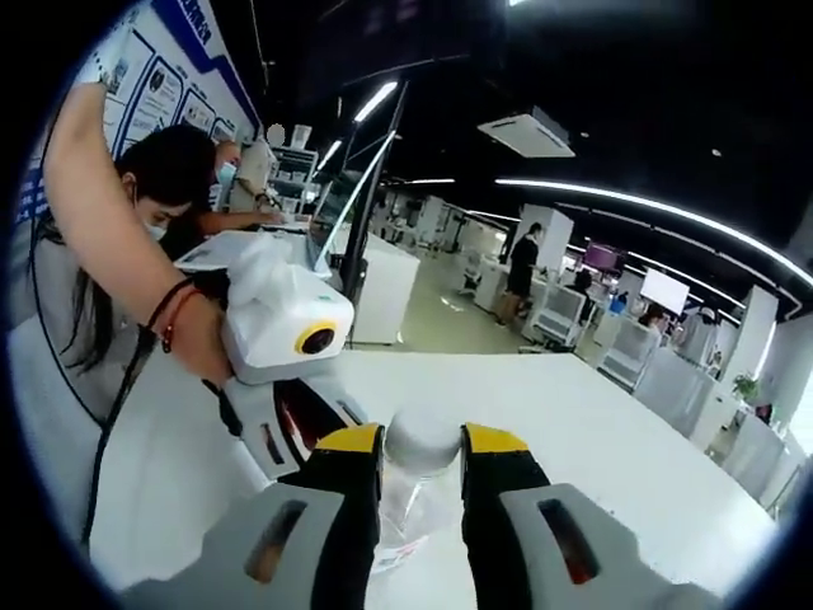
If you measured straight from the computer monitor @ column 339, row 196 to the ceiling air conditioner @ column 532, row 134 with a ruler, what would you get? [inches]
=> ~119.4 inches
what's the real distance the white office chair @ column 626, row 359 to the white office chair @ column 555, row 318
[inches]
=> ~37.6 inches
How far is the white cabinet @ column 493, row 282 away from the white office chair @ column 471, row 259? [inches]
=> ~34.7 inches
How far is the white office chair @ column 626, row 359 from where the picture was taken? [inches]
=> ~68.5 inches
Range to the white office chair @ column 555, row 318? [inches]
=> ~101.7 inches
